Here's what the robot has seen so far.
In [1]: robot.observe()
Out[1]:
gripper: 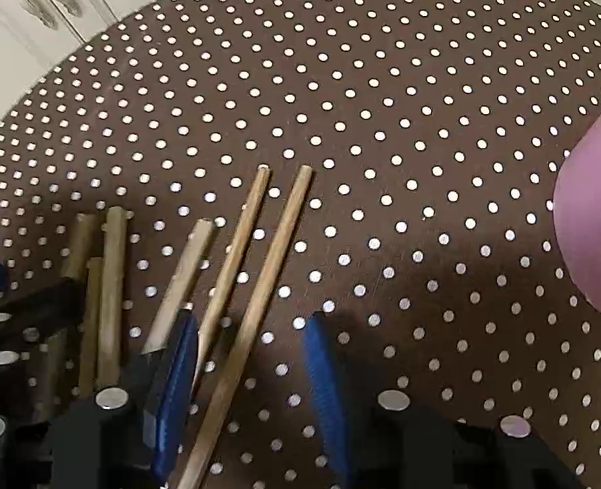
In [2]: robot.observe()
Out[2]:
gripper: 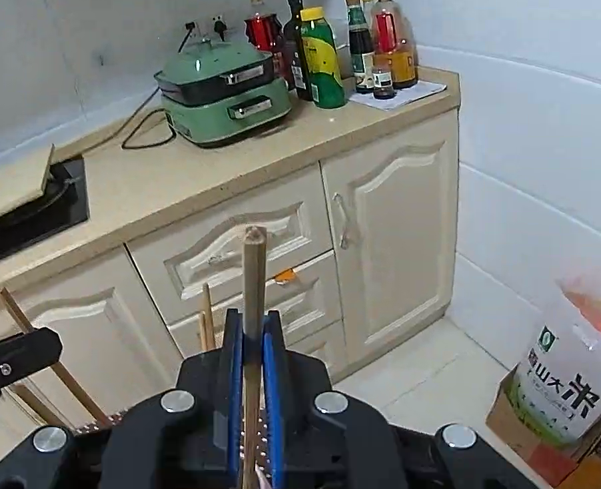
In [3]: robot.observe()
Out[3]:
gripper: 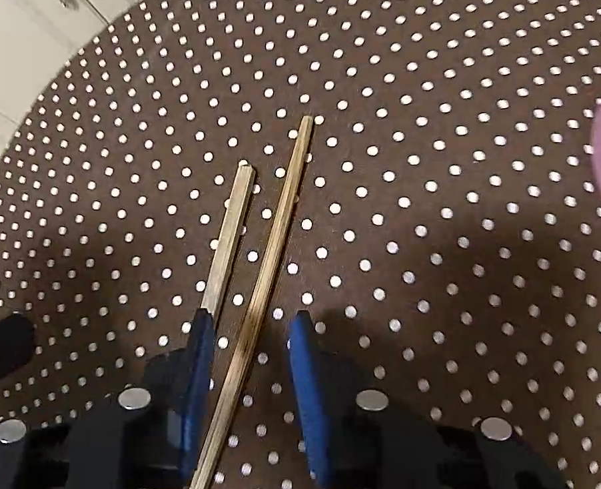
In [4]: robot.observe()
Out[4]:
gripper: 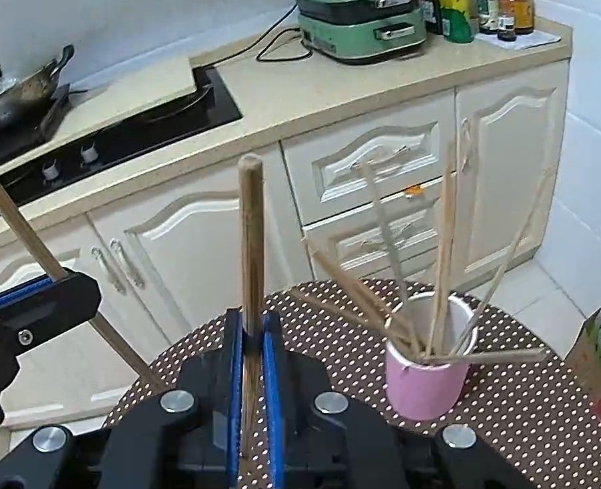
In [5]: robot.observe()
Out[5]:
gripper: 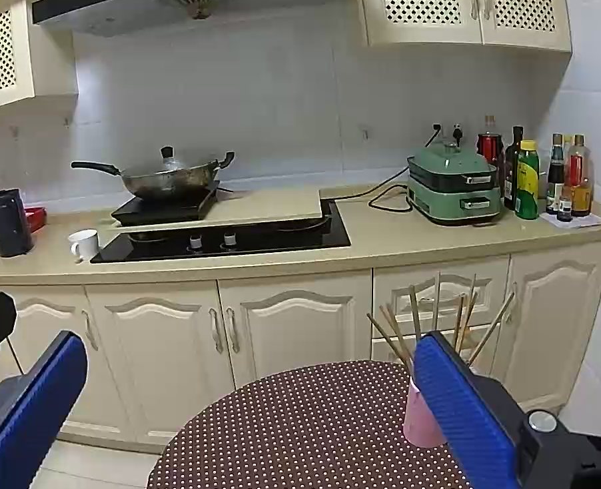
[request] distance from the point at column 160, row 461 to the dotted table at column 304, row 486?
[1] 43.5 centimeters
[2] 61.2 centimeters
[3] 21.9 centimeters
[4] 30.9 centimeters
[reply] 3
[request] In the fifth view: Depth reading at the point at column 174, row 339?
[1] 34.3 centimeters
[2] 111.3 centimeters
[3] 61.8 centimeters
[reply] 2
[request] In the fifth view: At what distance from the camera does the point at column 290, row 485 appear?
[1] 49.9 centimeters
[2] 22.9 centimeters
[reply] 1
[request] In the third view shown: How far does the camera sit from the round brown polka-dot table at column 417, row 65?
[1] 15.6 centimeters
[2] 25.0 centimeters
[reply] 1
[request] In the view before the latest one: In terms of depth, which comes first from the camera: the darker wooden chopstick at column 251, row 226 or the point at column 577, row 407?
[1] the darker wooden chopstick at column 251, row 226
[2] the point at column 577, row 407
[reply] 1
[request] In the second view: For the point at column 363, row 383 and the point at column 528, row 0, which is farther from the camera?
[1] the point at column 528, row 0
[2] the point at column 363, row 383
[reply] 2
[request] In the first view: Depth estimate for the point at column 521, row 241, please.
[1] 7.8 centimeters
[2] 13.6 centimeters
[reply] 2
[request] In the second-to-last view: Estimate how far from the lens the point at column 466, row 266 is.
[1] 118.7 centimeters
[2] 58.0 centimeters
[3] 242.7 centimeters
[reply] 1
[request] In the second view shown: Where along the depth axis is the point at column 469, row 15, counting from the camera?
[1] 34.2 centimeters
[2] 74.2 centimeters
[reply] 2
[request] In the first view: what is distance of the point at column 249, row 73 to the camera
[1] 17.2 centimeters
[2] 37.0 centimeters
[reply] 1
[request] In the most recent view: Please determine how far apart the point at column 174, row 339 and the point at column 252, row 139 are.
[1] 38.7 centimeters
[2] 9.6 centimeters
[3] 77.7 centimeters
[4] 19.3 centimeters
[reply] 3
